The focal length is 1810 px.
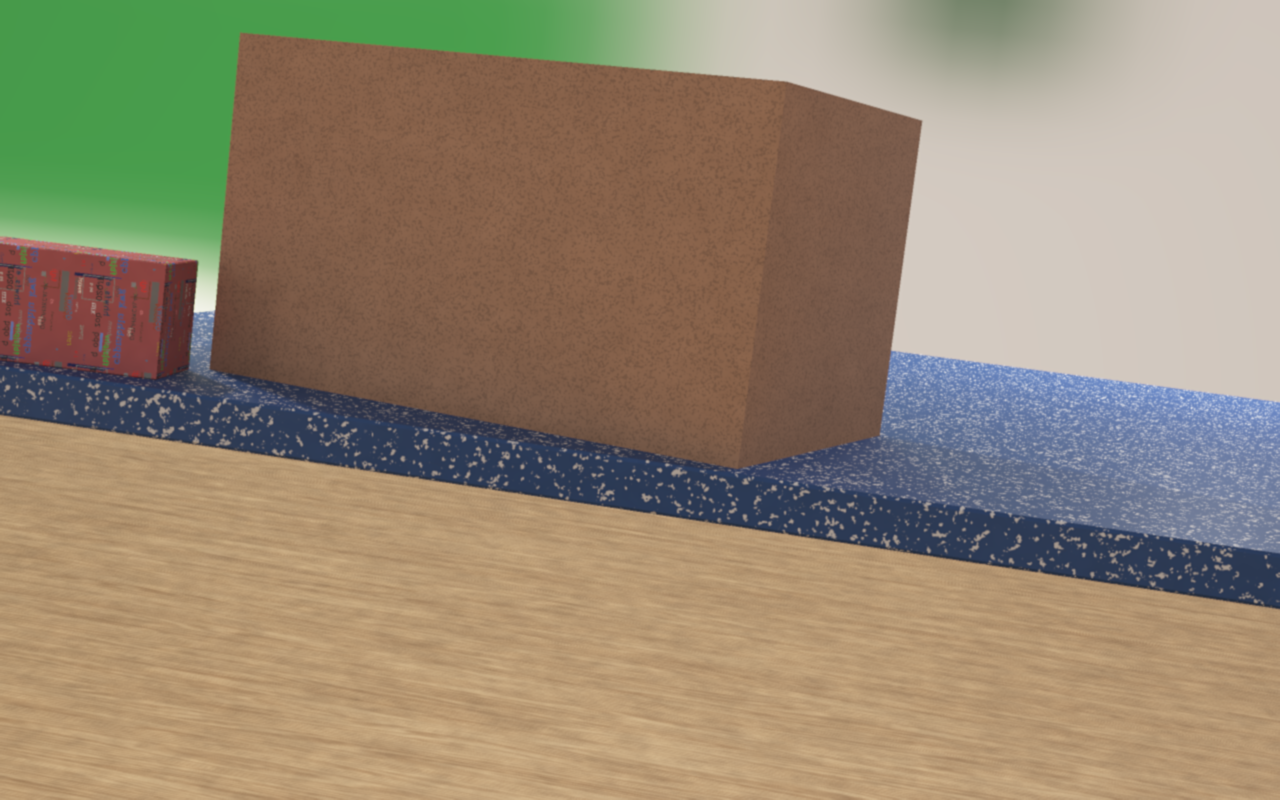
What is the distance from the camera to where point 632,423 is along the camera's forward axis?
105.9 centimetres

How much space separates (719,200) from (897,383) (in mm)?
684

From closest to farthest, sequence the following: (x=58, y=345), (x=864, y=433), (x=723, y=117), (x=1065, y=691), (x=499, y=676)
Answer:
(x=723, y=117) < (x=58, y=345) < (x=864, y=433) < (x=499, y=676) < (x=1065, y=691)

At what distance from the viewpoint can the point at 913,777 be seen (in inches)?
122.92

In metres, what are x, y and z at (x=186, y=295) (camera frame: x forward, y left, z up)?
(1.150, 0.289, 0.067)

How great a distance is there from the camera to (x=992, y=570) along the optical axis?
5.09 metres

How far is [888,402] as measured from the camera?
1.50 metres

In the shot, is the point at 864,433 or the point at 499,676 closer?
the point at 864,433

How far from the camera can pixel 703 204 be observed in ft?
3.38

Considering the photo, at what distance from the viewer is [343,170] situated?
113.7 centimetres

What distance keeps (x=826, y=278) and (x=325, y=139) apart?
1.075 ft

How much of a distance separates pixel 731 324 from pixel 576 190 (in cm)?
12.6

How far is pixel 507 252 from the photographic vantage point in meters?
1.09

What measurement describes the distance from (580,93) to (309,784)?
1.90 m

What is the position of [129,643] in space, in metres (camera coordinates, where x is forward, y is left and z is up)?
(3.364, 0.951, -0.454)

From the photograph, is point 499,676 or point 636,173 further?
point 499,676

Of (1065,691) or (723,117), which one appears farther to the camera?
(1065,691)

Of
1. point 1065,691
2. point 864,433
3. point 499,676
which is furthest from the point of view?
point 1065,691

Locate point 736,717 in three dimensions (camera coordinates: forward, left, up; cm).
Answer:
(335.5, -17.9, -59.0)

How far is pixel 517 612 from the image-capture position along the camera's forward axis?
3.95 meters

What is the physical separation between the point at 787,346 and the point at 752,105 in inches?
5.81

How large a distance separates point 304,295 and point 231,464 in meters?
4.29

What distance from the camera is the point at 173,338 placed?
1.13 meters
